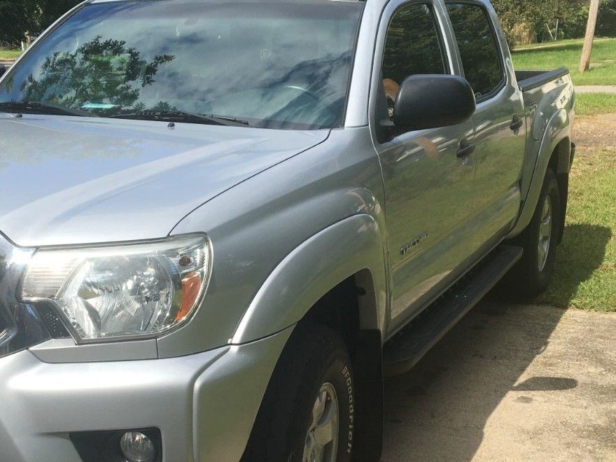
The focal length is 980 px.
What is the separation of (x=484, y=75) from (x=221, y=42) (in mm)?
1805

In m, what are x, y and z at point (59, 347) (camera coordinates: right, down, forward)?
(-0.62, 0.29, 2.41)

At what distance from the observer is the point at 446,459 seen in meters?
4.15

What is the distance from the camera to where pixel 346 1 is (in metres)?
3.99

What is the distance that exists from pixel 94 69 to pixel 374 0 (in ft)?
3.79

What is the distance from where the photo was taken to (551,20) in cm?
4431

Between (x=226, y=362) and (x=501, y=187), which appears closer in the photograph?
(x=226, y=362)

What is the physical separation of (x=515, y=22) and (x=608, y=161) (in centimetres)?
3241

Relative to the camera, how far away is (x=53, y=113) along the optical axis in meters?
3.80

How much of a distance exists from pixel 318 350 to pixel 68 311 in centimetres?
85

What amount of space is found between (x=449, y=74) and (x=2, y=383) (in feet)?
8.19

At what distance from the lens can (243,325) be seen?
2.62 m

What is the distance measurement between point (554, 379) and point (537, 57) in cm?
3267

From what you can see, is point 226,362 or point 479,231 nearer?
point 226,362

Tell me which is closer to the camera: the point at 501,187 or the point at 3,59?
the point at 501,187

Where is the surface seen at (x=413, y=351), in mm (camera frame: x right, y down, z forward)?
(417, 480, 3919)

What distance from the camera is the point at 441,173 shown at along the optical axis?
13.7 feet

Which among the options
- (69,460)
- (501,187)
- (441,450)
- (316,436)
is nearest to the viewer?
(69,460)

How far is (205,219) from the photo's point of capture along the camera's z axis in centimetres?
258

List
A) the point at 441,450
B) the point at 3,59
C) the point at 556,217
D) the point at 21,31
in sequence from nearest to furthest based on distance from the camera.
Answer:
the point at 441,450 < the point at 556,217 < the point at 21,31 < the point at 3,59

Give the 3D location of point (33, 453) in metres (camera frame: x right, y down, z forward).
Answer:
(-0.68, 0.55, 2.39)

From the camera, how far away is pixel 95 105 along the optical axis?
378 cm

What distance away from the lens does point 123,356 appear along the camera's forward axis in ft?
7.99
